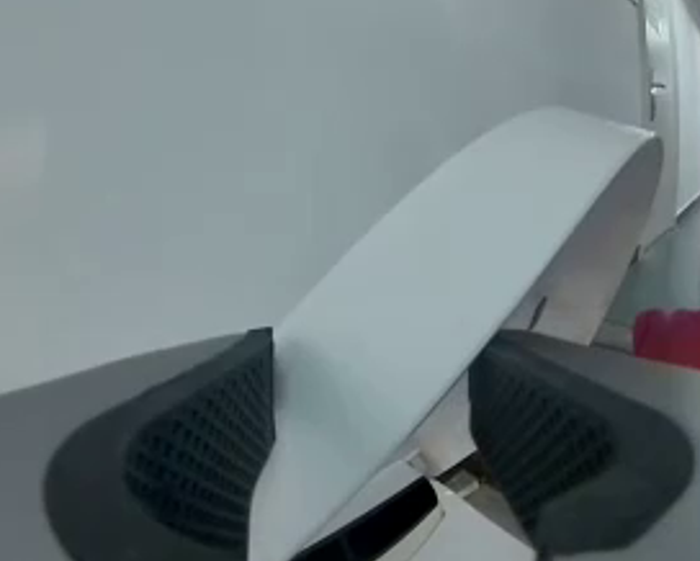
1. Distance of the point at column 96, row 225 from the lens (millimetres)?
446 millimetres
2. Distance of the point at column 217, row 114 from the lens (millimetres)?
485 millimetres
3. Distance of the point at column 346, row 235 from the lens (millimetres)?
672 millimetres
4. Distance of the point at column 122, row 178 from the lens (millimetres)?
446 millimetres
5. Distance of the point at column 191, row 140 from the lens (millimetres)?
478 millimetres
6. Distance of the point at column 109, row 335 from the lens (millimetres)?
498 millimetres
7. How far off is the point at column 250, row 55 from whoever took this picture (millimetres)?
479 millimetres
